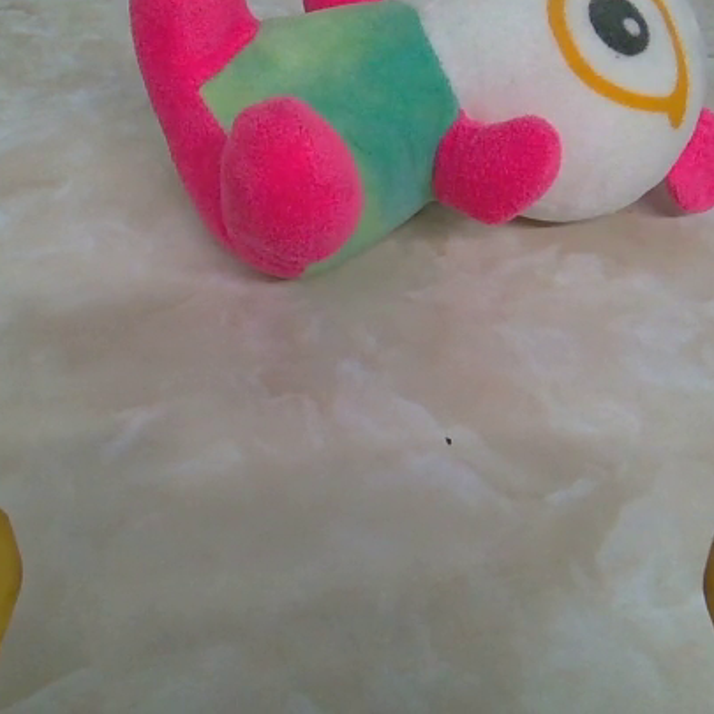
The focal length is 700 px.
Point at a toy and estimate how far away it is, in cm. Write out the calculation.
Pixel: (522, 80)
Opposite edges: (155, 112), (696, 25)
Span in pixels = sqrt((696 - 155)**2 + (112 - 25)**2) = 548 px
True span ~ 17.5 cm
Distance = focal length * true span / span in pixels = 700 * 17.5 / 548 = 22.4 cm
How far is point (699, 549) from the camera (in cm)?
17.0
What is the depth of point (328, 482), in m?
0.18
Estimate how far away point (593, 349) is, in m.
0.21
